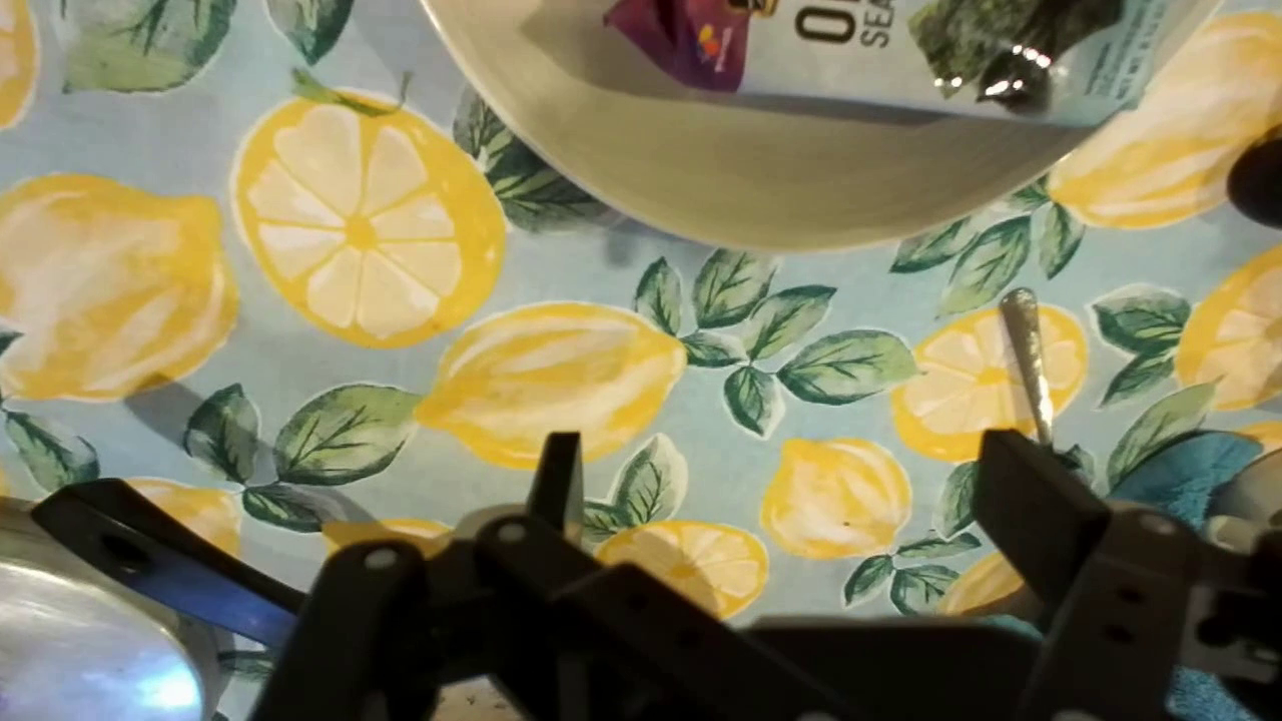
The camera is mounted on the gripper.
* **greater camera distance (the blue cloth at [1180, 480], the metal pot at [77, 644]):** blue cloth
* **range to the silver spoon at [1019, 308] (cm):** 27
